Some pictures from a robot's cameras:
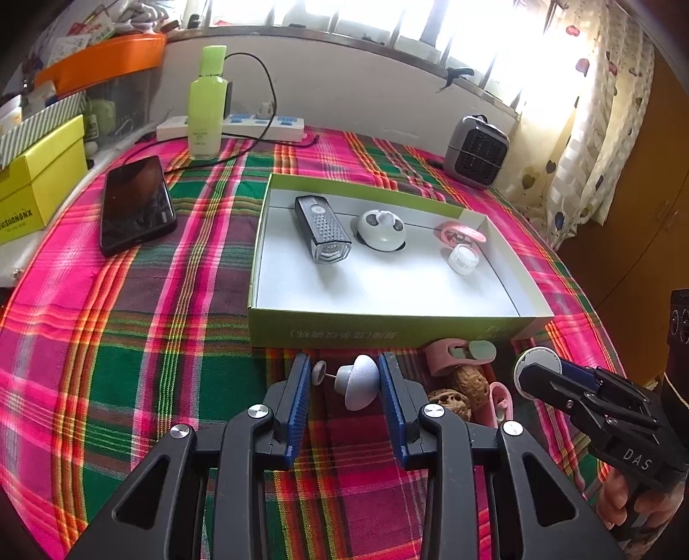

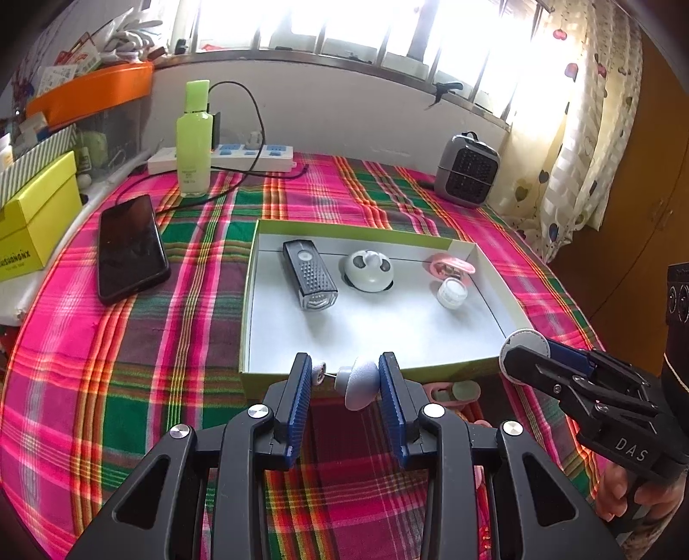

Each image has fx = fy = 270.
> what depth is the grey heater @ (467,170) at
408 mm
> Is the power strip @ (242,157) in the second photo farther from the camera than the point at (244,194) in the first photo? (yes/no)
yes
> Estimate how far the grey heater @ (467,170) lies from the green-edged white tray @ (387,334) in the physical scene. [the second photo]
377 mm
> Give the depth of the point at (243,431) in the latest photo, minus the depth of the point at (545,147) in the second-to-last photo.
-438 mm
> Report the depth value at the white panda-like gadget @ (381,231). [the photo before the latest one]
219 mm
